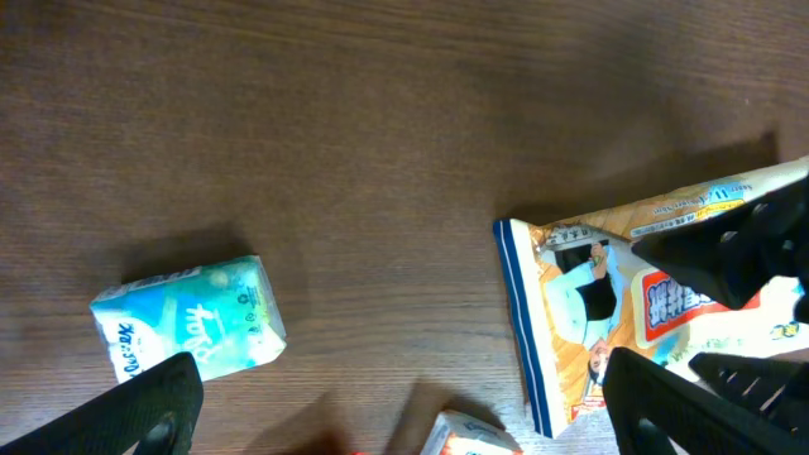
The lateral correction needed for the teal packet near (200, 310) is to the left.
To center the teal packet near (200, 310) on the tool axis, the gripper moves 3.7 inches left and 1.8 inches down.
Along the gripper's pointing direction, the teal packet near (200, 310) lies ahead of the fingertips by 3.3 inches.
